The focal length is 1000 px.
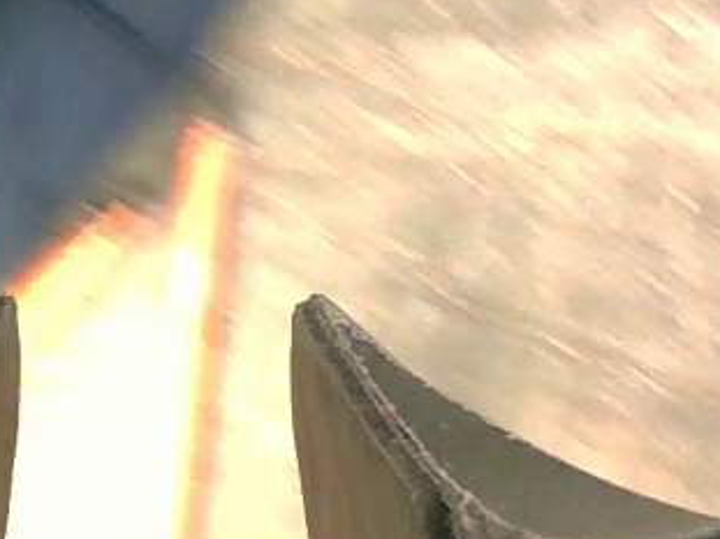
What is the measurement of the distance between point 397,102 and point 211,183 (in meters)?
0.052

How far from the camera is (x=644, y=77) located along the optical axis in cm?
25.3

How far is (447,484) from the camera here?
0.083 meters

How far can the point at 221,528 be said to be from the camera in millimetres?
255

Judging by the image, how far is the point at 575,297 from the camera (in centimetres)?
25.1

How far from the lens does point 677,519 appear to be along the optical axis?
0.078 metres

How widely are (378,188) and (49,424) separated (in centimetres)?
10.7

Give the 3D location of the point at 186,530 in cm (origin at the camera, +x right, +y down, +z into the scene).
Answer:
(-4.5, 6.7, 25.6)

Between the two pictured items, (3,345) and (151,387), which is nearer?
(3,345)

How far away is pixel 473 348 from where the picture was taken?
0.253 metres

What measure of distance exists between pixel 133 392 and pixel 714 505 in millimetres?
139

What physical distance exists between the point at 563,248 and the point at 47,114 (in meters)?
0.126

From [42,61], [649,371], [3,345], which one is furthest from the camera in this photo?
[649,371]

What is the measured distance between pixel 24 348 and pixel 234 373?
0.192 ft

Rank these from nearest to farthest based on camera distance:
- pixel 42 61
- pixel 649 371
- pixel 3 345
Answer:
1. pixel 3 345
2. pixel 42 61
3. pixel 649 371

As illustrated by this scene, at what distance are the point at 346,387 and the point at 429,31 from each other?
168 mm

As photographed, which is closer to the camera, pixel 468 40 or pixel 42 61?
pixel 42 61

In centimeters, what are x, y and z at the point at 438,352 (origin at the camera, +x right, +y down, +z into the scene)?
(1.7, 2.0, 25.3)

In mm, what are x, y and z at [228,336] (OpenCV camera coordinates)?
(-35, 17, 258)

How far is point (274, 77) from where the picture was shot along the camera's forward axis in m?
0.260

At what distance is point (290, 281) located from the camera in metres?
0.257

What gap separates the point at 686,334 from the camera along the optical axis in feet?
0.817

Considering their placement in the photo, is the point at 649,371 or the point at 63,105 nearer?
the point at 63,105
